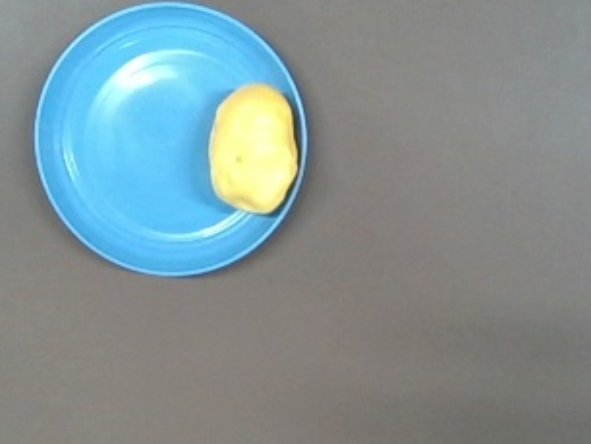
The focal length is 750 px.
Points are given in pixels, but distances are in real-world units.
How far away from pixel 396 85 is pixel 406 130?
3.4 centimetres

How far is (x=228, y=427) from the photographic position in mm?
600

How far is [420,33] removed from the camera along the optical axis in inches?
22.55

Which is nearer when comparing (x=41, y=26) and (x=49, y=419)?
(x=41, y=26)

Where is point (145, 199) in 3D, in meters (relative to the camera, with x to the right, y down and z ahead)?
(-0.115, -0.017, 0.567)

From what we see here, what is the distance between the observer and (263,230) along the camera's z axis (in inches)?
22.18

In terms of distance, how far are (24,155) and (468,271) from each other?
0.357 meters

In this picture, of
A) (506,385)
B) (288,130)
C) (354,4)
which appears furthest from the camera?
(506,385)

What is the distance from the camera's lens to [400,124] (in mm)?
580

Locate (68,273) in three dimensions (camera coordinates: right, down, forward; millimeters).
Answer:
(-179, 40, 578)

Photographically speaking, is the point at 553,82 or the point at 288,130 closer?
the point at 288,130

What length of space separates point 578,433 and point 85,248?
0.425 metres

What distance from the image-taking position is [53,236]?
22.61 inches

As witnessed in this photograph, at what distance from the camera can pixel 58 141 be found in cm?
55.2

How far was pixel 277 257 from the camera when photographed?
1.924ft

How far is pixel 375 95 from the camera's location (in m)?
0.576

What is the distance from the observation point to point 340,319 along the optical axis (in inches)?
23.41

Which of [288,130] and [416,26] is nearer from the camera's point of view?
[288,130]

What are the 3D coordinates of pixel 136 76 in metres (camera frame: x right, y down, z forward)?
(-0.120, -0.109, 0.558)

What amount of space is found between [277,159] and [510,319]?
0.233 m

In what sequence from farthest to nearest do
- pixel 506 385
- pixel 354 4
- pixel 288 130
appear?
pixel 506 385, pixel 354 4, pixel 288 130

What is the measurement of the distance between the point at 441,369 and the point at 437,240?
105 millimetres

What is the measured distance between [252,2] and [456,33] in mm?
156
